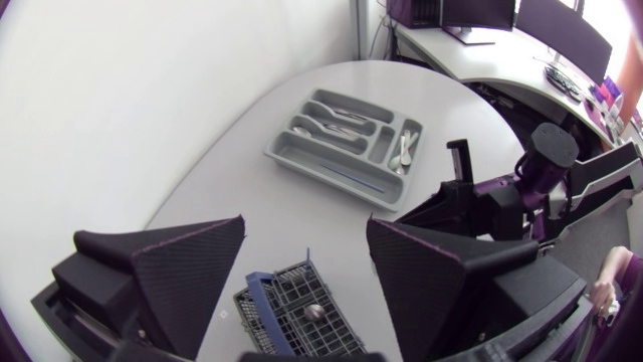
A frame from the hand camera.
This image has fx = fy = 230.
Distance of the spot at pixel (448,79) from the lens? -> In camera coordinates, the spot at pixel (448,79) has a depth of 72.9cm.
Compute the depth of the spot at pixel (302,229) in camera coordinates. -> The distance from the camera to the spot at pixel (302,229) comes out to 49.6cm.
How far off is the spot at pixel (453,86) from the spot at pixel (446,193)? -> From the spot at pixel (446,193) to the spot at pixel (453,86) it is 70.9cm.
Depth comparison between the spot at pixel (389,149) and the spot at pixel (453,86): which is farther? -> Of the spot at pixel (389,149) and the spot at pixel (453,86), the camera is farther from the spot at pixel (453,86).
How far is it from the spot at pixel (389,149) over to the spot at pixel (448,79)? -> The straight-line distance between the spot at pixel (389,149) and the spot at pixel (448,79) is 49.1cm.
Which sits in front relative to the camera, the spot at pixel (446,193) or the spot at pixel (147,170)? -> Of the spot at pixel (147,170) and the spot at pixel (446,193), the one nearer the lens is the spot at pixel (446,193).
